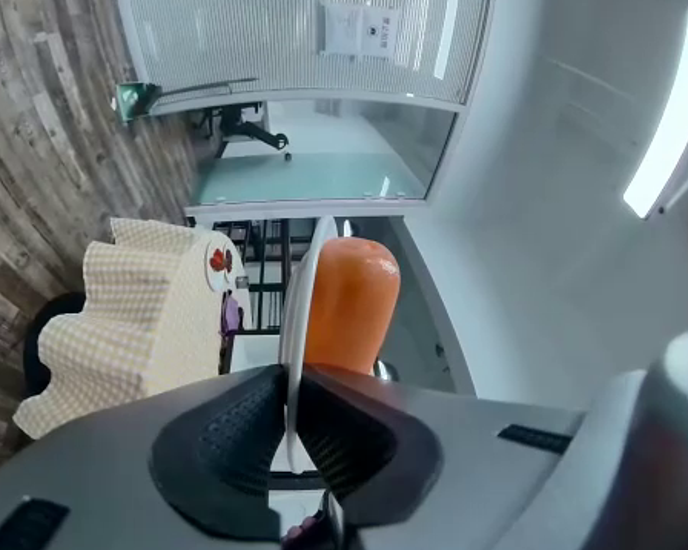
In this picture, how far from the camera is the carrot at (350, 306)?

Around 10.9cm.

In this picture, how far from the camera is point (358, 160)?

Around 241.4cm.

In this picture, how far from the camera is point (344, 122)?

Around 260.2cm.

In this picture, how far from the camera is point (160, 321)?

Around 32.4cm.

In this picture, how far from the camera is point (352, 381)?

Around 9.2cm.

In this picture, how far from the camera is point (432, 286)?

Around 185.6cm.

